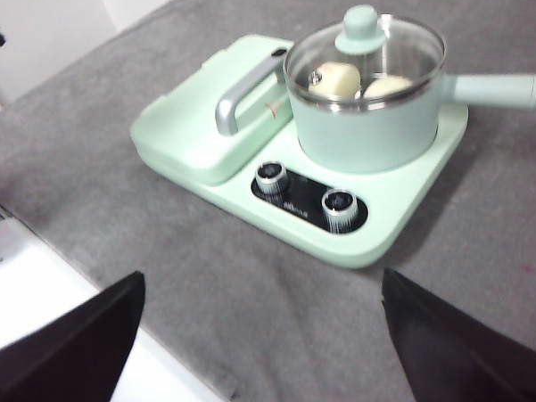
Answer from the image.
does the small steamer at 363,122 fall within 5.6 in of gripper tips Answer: Nope
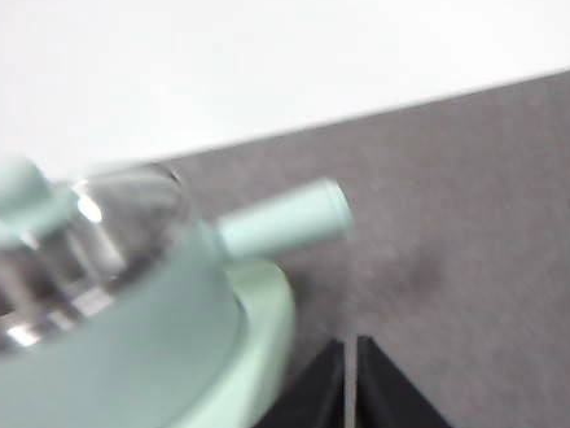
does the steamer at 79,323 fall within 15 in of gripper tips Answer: Yep
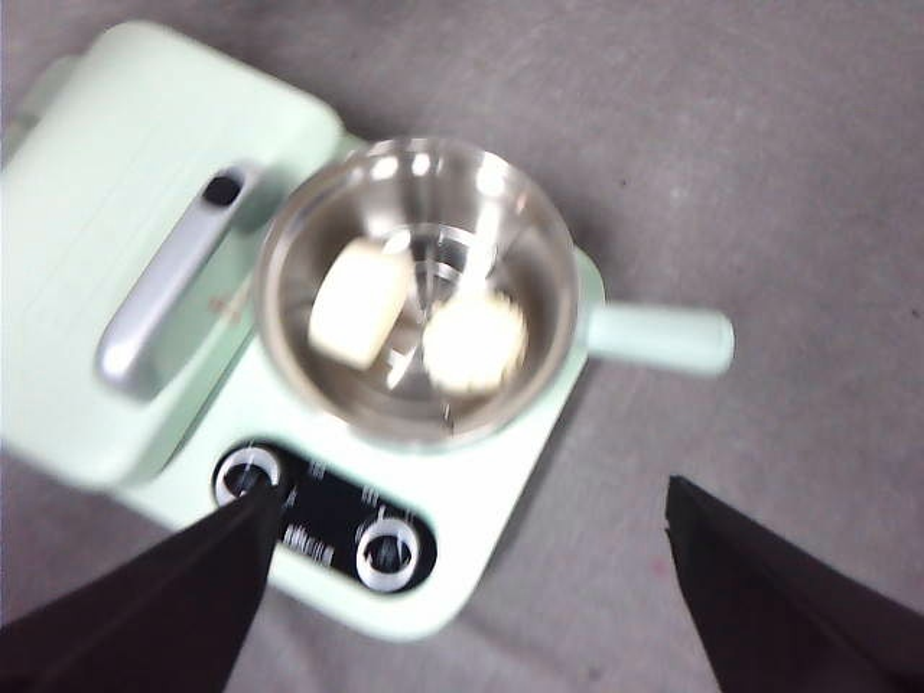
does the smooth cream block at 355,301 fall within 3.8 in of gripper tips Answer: Nope
